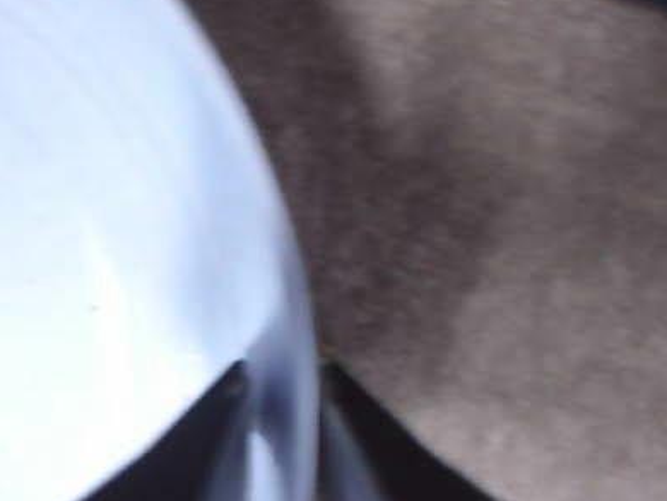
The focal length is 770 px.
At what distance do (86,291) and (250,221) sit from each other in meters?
0.035

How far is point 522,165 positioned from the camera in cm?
12.0

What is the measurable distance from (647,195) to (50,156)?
97 millimetres

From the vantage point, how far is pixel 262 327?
128 millimetres

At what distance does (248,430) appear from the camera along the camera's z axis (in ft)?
0.371

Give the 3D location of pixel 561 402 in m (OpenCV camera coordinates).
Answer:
(0.036, 0.024, 0.127)

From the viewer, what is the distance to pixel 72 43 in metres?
0.126

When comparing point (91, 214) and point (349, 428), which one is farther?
point (91, 214)

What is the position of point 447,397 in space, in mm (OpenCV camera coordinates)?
(19, 24, 131)

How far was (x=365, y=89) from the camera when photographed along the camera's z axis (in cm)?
12.2

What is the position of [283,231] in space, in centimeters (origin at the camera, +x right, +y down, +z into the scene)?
(-0.8, -0.3, 12.6)

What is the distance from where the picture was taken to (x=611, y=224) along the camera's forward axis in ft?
0.391

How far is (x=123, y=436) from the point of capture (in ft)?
0.466

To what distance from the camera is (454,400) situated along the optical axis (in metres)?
0.130

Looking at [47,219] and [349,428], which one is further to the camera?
[47,219]

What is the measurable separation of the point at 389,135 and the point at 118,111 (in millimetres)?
46

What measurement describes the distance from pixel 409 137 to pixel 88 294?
0.064 metres

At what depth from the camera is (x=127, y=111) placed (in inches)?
5.04

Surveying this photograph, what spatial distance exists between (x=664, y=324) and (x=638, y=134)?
0.029 metres
